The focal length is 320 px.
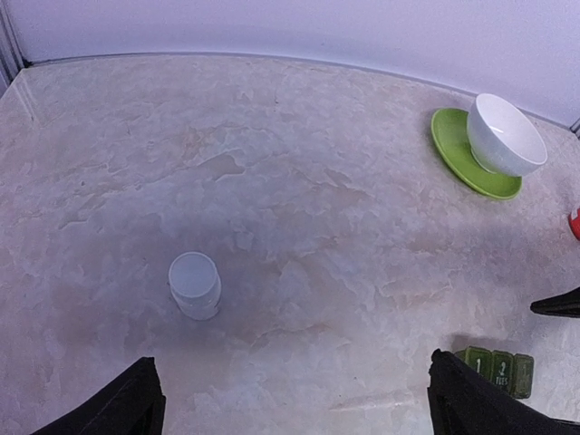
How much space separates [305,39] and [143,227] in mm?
344

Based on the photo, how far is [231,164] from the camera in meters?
0.29

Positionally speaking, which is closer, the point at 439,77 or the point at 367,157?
the point at 367,157

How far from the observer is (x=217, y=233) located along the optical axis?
258 mm

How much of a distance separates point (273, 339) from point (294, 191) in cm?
13.3

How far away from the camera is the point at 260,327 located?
0.743 feet

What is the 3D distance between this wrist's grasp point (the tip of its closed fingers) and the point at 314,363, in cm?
13.8

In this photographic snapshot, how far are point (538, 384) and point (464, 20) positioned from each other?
496 millimetres

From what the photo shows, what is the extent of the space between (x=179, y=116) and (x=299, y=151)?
133 millimetres

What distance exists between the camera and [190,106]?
326 mm

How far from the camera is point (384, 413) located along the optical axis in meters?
0.21

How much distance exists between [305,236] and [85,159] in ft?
0.75

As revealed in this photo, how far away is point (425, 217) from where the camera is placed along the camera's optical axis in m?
0.31

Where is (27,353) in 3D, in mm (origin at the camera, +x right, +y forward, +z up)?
(-205, 174, -106)

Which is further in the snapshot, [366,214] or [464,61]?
[464,61]

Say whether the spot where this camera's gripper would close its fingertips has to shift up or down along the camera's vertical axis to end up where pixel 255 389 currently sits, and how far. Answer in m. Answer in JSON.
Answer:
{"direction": "down", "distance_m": 0.070}

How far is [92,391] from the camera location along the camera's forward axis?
176 mm

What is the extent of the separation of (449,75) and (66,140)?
574 millimetres

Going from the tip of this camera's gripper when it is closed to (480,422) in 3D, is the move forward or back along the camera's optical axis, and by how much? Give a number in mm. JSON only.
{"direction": "back", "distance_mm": 34}

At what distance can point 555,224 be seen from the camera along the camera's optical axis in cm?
35.1

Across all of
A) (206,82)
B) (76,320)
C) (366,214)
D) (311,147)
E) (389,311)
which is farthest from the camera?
(206,82)

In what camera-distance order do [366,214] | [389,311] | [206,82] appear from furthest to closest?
[206,82] → [366,214] → [389,311]

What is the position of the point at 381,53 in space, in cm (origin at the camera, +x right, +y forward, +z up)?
(14.1, 43.8, 25.5)

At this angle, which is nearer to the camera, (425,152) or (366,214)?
(366,214)

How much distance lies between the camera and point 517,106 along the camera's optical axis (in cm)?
52.9

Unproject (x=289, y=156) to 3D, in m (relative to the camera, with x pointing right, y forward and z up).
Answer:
(-0.002, 0.312, 0.061)

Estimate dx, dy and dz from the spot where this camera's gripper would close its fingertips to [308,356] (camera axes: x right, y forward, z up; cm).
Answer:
(1.2, 12.7, -5.1)
